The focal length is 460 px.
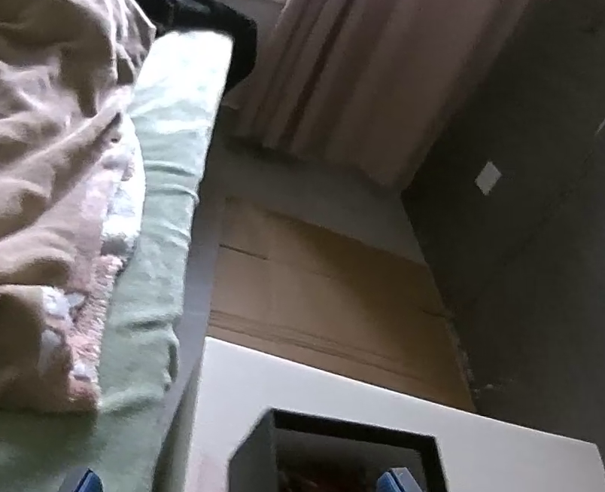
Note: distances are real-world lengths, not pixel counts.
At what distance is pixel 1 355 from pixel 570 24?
5.011ft

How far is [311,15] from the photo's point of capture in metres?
1.329

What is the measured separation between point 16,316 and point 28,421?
5.7cm

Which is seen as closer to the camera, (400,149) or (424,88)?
(424,88)

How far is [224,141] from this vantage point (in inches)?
62.62

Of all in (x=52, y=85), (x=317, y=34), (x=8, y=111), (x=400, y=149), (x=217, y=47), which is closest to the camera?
(x=8, y=111)

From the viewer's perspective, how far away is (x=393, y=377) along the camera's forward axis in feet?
3.361

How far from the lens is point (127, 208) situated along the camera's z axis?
0.363m

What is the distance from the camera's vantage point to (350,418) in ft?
0.980

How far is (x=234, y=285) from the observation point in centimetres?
103.9

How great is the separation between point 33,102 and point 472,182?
133.4cm

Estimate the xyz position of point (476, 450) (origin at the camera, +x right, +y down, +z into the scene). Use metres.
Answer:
(0.145, 0.155, 0.328)

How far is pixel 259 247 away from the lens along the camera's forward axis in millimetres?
1195

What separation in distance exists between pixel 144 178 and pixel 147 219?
6.2 centimetres

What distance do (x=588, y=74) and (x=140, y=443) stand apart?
1.321 metres

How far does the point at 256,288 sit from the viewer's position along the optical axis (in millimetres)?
1067

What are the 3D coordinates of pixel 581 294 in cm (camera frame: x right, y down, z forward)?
(61.7, 6.9, 88.8)

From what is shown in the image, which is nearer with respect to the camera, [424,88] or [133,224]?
[133,224]

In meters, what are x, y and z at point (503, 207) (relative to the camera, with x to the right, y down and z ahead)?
(0.573, -0.132, 1.240)

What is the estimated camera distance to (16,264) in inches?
8.92

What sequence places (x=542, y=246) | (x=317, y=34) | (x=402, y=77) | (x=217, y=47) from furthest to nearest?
1. (x=402, y=77)
2. (x=317, y=34)
3. (x=542, y=246)
4. (x=217, y=47)

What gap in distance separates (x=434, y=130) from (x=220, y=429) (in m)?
1.576

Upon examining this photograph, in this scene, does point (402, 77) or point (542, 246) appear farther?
point (402, 77)
